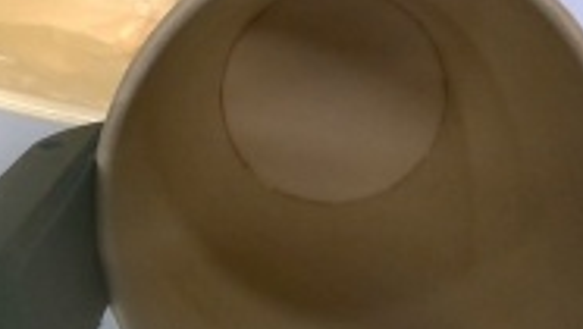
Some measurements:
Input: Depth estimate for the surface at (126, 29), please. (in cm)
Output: Around 37.2 cm
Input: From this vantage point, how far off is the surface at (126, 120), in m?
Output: Around 0.079 m
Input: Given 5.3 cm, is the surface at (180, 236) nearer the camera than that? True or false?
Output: False
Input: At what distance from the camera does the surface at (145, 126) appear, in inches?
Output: Around 3.5 in
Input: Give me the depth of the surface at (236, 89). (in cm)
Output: Around 15.9 cm
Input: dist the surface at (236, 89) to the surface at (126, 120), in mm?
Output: Around 81 mm
